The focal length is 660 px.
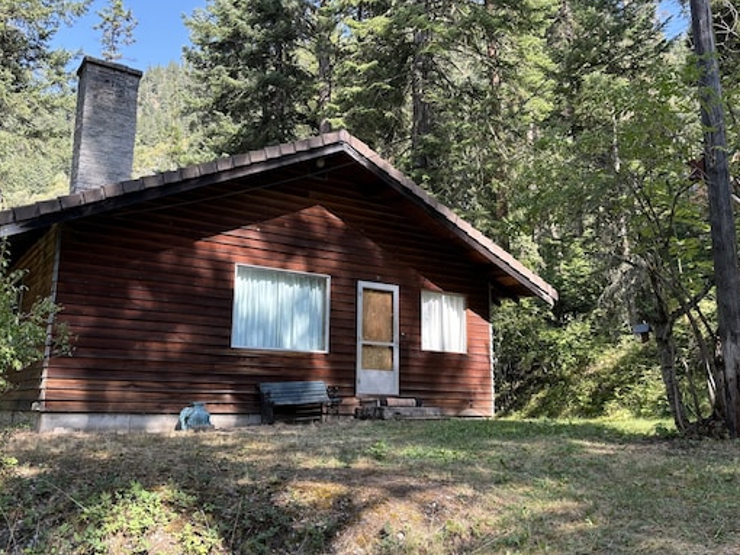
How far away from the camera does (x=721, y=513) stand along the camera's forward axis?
515 cm

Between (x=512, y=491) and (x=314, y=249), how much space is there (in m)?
6.70

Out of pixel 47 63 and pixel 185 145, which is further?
pixel 185 145

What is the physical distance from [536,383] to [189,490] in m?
14.5

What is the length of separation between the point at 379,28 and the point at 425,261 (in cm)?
848

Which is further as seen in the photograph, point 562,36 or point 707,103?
point 562,36

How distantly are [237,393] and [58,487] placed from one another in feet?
18.0

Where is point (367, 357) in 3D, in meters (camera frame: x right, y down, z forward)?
(-0.04, 1.44, 12.08)

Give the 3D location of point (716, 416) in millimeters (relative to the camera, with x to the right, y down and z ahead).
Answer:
(4528, 1821, 8851)

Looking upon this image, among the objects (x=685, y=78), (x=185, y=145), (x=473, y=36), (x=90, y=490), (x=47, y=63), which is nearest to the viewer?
(x=90, y=490)

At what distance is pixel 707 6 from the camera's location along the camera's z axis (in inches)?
370

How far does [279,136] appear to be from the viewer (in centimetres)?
2345

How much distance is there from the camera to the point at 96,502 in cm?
481

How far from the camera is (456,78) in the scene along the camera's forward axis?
23422mm

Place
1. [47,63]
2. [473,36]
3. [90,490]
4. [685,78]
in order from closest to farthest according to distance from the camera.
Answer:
[90,490] < [685,78] < [473,36] < [47,63]

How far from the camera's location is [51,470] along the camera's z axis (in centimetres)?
559

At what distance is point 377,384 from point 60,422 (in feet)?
17.4

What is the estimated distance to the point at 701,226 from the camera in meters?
9.28

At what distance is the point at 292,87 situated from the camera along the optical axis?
22.9 metres

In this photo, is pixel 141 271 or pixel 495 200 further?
pixel 495 200

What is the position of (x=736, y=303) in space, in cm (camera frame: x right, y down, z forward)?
(479, 34, 883)

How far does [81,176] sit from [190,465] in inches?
311

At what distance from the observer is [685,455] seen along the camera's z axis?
7615mm
